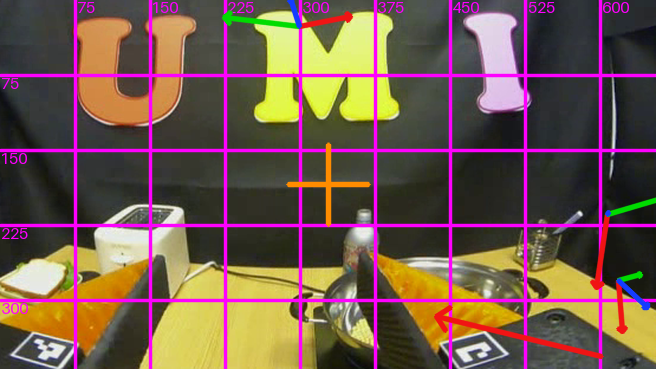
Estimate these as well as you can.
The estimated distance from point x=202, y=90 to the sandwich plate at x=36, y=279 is 23.0 inches.
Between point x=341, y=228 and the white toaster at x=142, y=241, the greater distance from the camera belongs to point x=341, y=228.
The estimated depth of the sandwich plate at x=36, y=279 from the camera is 19.4 inches.
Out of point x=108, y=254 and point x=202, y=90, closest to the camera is point x=108, y=254.
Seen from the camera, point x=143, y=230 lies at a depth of 22.2 inches.
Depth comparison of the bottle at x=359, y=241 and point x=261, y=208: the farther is point x=261, y=208.
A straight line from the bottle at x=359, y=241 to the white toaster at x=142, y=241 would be 13.6 inches long.
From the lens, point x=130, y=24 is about 28.3 inches away.
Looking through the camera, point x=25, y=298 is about 17.6 inches away.
